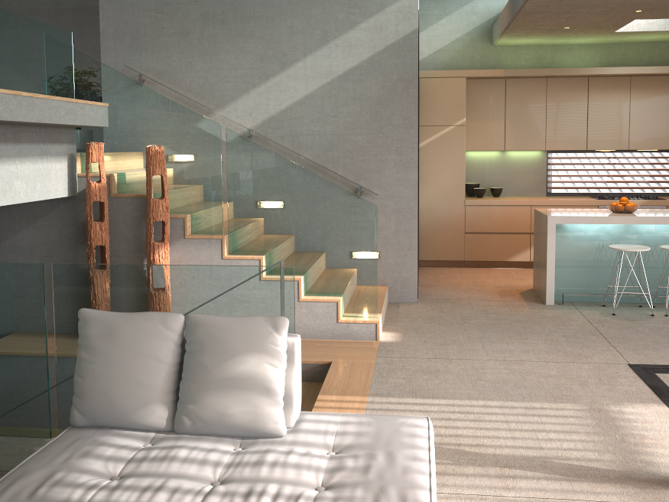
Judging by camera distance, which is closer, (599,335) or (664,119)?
(599,335)

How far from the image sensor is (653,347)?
5.38 meters

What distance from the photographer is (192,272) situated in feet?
11.8

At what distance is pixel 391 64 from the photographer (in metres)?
6.63

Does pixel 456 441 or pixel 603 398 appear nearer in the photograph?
pixel 456 441

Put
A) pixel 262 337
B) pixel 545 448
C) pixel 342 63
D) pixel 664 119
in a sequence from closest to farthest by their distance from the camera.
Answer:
pixel 262 337 → pixel 545 448 → pixel 342 63 → pixel 664 119

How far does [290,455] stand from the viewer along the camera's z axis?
105 inches

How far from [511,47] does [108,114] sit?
5.65 m

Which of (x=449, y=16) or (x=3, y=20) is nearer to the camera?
(x=3, y=20)

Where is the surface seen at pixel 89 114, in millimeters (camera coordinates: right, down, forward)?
(-1936, -1080, 5314)

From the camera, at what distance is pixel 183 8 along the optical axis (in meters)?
6.81

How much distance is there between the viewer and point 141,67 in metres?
6.96

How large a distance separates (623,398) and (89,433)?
3.19 m

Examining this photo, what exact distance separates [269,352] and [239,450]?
405 millimetres

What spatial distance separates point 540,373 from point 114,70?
4.16m

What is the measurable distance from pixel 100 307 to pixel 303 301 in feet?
7.26

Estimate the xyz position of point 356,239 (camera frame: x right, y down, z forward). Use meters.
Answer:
(0.18, -0.09, 5.61)

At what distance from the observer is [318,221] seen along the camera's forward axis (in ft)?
18.5

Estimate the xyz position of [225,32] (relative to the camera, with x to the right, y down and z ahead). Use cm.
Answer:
(-111, -223, 679)

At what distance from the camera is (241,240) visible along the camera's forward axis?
5.73 metres

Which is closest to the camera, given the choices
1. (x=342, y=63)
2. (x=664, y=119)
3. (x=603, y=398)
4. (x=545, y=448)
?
(x=545, y=448)

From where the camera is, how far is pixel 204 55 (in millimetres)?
6860

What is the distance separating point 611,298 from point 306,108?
3653 mm
